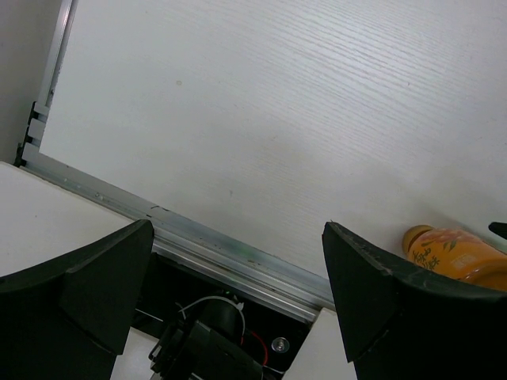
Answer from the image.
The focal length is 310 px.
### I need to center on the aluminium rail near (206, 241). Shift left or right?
In the photo, the aluminium rail near (206, 241) is found to the left of the gripper.

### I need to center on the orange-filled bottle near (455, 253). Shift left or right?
In the photo, the orange-filled bottle near (455, 253) is found to the right of the gripper.

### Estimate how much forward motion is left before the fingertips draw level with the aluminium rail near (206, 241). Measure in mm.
The forward distance from the fingertips along the gripper's axis to the aluminium rail near (206, 241) is 94 millimetres.

